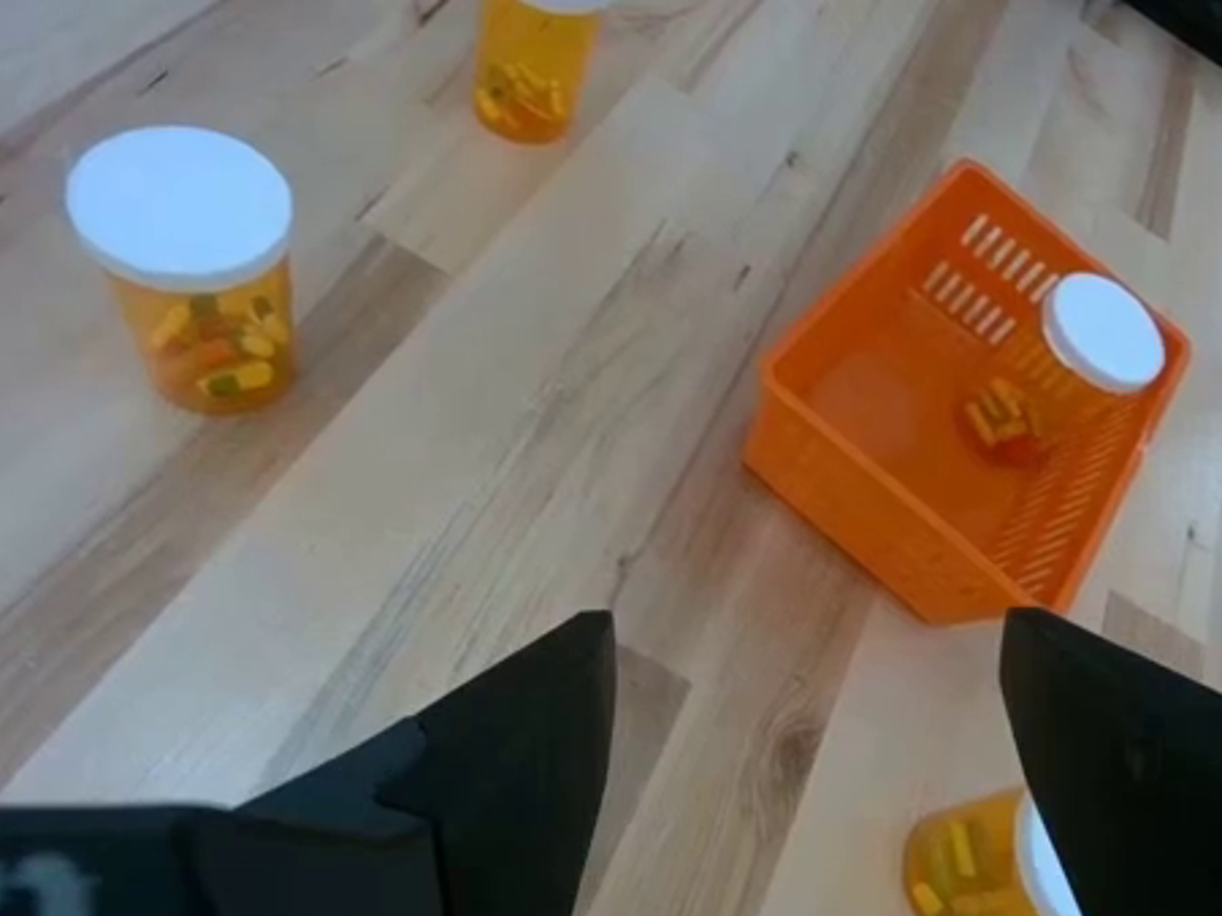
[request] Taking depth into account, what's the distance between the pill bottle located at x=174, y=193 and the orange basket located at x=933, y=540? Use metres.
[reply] roughly 0.210 m
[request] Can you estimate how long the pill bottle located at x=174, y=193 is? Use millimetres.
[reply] I'd put the pill bottle located at x=174, y=193 at 73 mm.
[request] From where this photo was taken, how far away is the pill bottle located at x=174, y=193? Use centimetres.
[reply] Roughly 20.0 cm.
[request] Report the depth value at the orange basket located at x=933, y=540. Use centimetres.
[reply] Estimated at 25.3 cm.
